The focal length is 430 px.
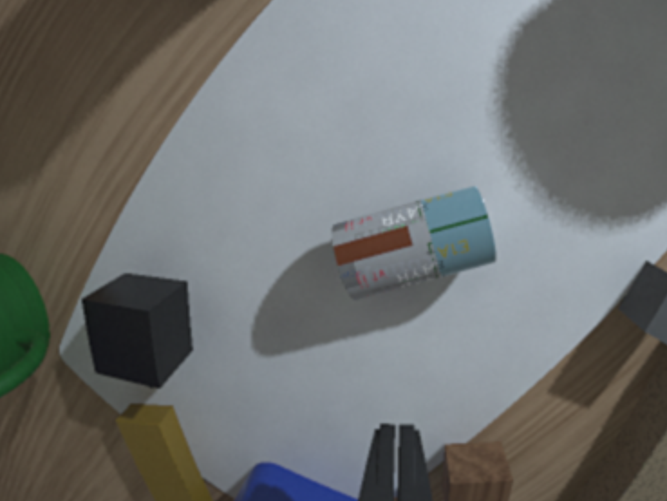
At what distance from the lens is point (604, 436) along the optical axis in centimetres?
20.6

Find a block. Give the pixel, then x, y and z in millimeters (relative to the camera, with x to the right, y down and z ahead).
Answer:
(138,328), at (-89, 34, 180)

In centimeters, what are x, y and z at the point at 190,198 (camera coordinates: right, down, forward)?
(-7.0, -2.5, 20.3)

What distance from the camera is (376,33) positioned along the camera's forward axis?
0.171 m

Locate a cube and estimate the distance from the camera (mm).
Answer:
(476, 482), 186 mm

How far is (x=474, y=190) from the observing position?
0.161m

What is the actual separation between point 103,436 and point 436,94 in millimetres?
300

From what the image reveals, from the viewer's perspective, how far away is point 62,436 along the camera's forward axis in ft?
0.885

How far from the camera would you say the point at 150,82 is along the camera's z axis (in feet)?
0.631

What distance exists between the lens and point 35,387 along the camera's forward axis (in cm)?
26.1

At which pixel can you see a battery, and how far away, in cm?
(414, 243), 16.0 cm

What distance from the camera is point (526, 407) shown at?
20.8cm

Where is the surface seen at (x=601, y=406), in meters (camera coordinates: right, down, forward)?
(0.150, 0.090, 0.202)

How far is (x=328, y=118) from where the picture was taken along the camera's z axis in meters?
0.184

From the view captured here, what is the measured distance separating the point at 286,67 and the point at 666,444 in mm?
272
